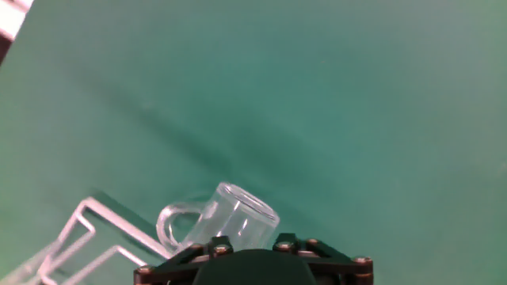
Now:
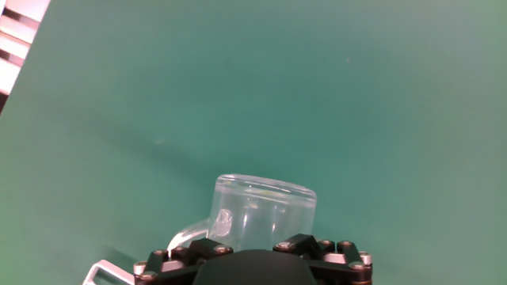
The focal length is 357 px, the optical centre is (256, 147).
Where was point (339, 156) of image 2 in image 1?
[301, 143]
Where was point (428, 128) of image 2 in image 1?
[378, 134]
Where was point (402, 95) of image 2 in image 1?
[365, 102]
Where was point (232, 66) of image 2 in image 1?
[224, 48]
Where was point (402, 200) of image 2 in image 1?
[344, 187]
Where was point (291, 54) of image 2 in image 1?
[278, 47]
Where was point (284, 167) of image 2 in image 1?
[254, 144]
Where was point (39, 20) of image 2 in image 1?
out of view
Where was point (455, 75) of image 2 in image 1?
[413, 93]
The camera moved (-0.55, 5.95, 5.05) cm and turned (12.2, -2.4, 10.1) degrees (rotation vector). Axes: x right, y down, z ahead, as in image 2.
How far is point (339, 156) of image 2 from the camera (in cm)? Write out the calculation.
Same point in image 1: (301, 143)
Lens distortion: small
With the camera's turn undone = (301, 143) rotated by (-12.2, 2.4, -10.1) degrees = (323, 210)
Parallax in y = 210 - 156 = 54 px
Pixels from centre = 210 - 147 = 63 px
Depth = (focal length * move down - pixels from centre * move ahead) / parallax = (357 * 5.95 - 63 * 5.05) / 54 = (2124.15 - 318.15) / 54 = 1806 / 54 = 33.4 cm
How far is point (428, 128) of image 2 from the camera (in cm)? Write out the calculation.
Same point in image 1: (378, 134)
Lens distortion: small
With the camera's turn undone = (378, 134) rotated by (-12.2, 2.4, -10.1) degrees = (399, 187)
Parallax in y = 187 - 128 = 59 px
Pixels from centre = 187 - 147 = 40 px
Depth = (focal length * move down - pixels from centre * move ahead) / parallax = (357 * 5.95 - 40 * 5.05) / 59 = (2124.15 - 202) / 59 = 1922.15 / 59 = 32.6 cm
